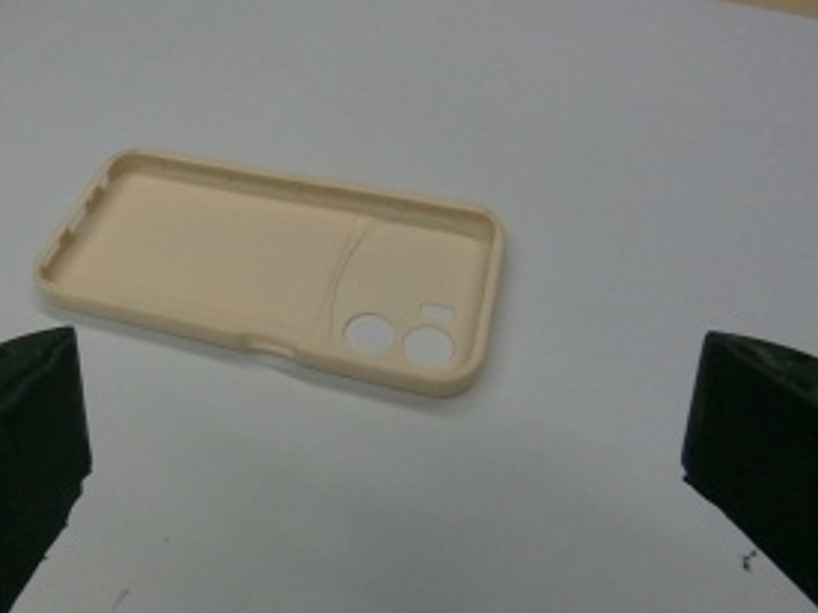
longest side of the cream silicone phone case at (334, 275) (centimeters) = 16.9
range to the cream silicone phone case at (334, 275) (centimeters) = 24.3
